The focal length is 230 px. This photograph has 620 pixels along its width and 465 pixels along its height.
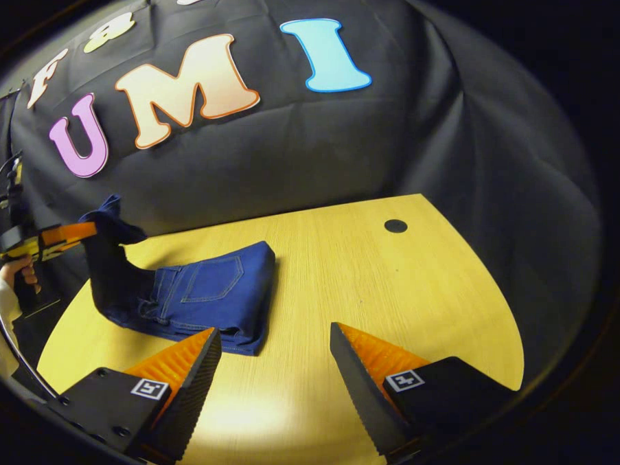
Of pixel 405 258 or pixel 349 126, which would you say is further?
pixel 349 126

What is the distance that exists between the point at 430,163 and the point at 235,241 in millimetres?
642

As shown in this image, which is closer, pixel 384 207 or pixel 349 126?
pixel 349 126

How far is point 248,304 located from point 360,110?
1.776 ft

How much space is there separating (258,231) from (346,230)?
0.224m

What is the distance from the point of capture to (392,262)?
0.408 m

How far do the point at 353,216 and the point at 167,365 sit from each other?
53.5 centimetres

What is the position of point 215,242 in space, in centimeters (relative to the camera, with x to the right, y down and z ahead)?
(-25.0, 2.9, 55.0)

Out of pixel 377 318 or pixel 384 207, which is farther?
pixel 384 207

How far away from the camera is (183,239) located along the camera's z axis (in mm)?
582

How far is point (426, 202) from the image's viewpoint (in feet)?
1.879

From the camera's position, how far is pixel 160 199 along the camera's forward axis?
1.727 ft

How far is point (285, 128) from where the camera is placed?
0.468m

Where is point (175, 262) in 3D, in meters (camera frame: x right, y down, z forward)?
(-0.349, 0.090, 0.494)

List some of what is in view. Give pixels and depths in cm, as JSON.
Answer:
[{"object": "pale wooden tabletop", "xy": [382, 300], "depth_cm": 33.9}]

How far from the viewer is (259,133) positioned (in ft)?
1.529

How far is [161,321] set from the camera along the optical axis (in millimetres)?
310

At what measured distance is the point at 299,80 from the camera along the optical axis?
0.398 metres
